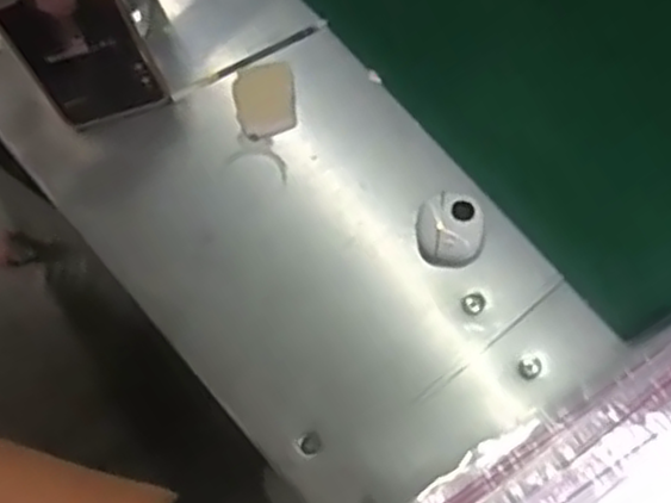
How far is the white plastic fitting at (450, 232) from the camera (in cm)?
60.7
